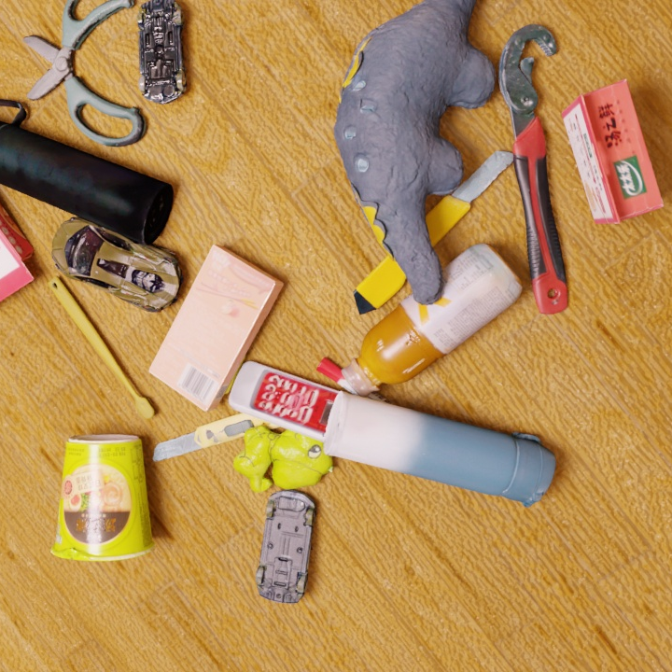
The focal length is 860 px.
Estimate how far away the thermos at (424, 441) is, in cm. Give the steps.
Opposite edges: (327, 421), (553, 478)
Actual span across the view ≈ 22.7 cm
Span in pixels = √((553 - 327)² + (478 - 421)²) = 233 px
Distance from the camera = focal length · actual span / span in pixels = 860 · 22.7 / 233 = 83.8 cm
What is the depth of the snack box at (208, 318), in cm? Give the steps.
Opposite edges: (249, 263), (179, 394)
Actual span across the view ≈ 15.6 cm
Span in pixels = √((249 - 179)² + (394 - 263)²) = 149 px
Distance from the camera = focal length · actual span / span in pixels = 860 · 15.6 / 149 = 90.0 cm
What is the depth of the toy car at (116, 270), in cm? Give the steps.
Opposite edges: (52, 243), (180, 288)
Actual span across the view ≈ 14.5 cm
Span in pixels = √((180 - 52)² + (288 - 243)²) = 136 px
Distance from the camera = focal length · actual span / span in pixels = 860 · 14.5 / 136 = 91.7 cm
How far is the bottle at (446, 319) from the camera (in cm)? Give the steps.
Opposite edges: (347, 390), (506, 263)
Actual span across the view ≈ 19.9 cm
Span in pixels = √((506 - 347)² + (390 - 263)²) = 203 px
Distance from the camera = focal length · actual span / span in pixels = 860 · 19.9 / 203 = 84.3 cm
